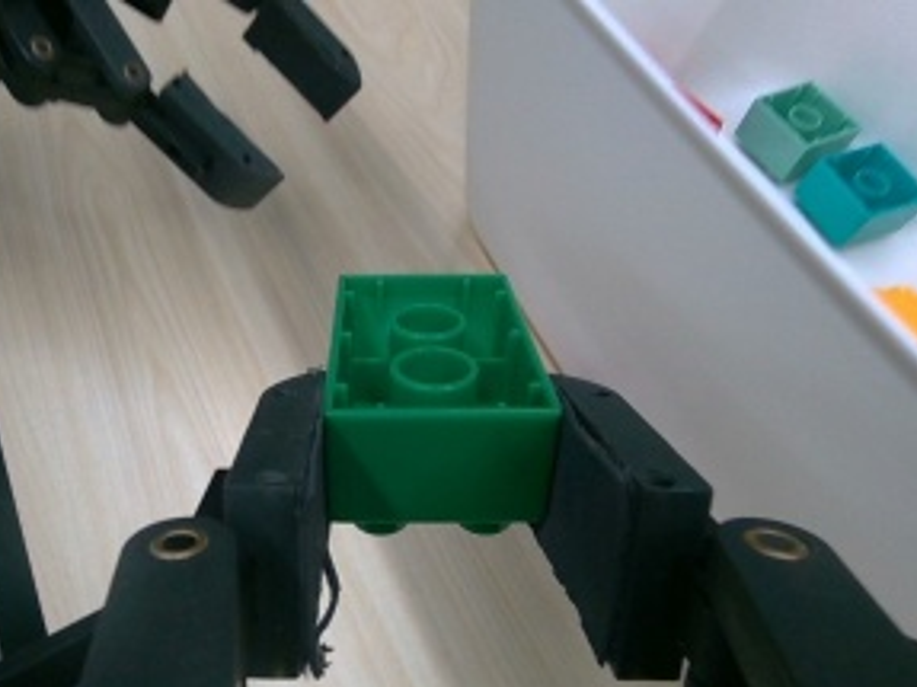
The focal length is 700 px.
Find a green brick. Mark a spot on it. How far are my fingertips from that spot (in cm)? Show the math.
Where the fingertips would meet: pixel (427, 423), depth ≈ 11.2 cm
Green brick: pixel (432, 397), depth ≈ 9.3 cm
Ahead = object depth - fingertip depth = 9.3 - 11.2 = -1.9 cm
Right of the fingertips ≈ -0.1 cm
Down from the fingertips ≈ -0.5 cm
Distance = sqrt(ahead^2 + right^2 + down^2) = sqrt((-1.9)^2 + (-0.1)^2 + (-0.5)^2) = 2.0 cm
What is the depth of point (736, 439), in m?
0.169
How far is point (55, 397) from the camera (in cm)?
28.2
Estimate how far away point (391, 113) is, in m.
0.337
